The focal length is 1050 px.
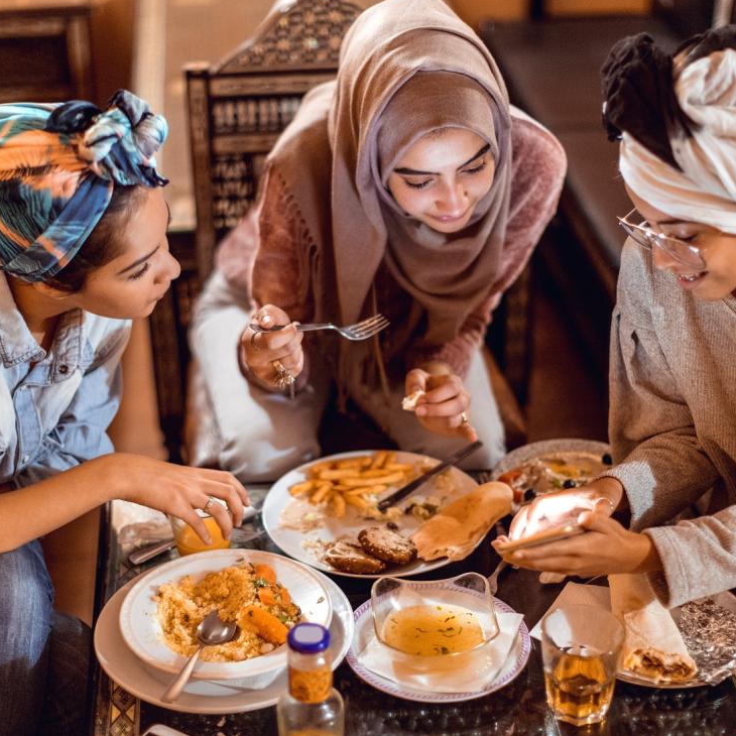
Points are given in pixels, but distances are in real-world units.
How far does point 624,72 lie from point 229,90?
1532mm

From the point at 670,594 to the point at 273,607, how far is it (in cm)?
52

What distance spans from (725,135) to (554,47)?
3203mm

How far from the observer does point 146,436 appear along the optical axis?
3.32 meters

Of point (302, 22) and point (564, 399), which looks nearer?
point (302, 22)

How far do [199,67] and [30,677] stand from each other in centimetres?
164

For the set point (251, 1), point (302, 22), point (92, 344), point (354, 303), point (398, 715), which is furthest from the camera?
point (251, 1)

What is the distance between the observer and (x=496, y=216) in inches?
83.6

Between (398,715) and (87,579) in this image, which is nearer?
(398,715)

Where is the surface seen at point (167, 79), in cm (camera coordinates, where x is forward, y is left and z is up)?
(390, 75, 108)

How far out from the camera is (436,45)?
1.91 metres

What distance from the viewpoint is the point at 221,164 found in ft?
9.14

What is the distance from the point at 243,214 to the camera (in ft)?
9.35

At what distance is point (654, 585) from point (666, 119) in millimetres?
605

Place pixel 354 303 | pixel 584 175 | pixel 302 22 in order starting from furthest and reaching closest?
1. pixel 584 175
2. pixel 302 22
3. pixel 354 303

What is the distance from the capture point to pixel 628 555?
1.36 m

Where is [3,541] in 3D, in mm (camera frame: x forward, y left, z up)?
(1489, 517, -246)

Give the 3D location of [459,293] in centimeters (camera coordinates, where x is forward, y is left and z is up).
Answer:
(227, -20, 16)

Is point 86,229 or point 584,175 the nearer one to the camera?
point 86,229

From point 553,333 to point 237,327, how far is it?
5.50ft

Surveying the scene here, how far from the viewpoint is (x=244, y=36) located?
419 centimetres

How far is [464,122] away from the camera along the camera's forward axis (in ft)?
6.04

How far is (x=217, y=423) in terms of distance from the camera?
230 cm
